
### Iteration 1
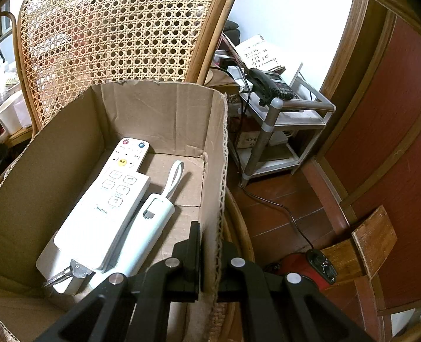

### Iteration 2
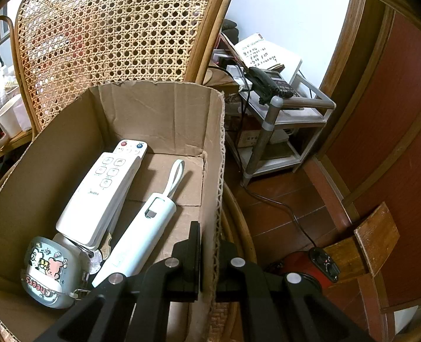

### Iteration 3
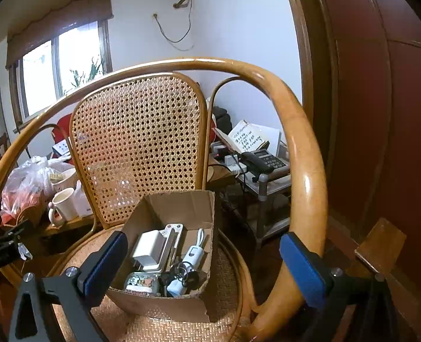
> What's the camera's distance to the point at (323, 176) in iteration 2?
89.0 centimeters
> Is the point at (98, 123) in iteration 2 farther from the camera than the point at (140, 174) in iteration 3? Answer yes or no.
No
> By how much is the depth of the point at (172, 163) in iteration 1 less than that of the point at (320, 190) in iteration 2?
59.3 centimeters
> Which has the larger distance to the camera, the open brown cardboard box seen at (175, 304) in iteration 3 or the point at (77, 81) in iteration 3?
The point at (77, 81) in iteration 3
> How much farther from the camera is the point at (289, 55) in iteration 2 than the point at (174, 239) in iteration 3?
26.0 centimeters
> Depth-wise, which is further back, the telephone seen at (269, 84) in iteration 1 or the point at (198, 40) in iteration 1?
The telephone seen at (269, 84) in iteration 1
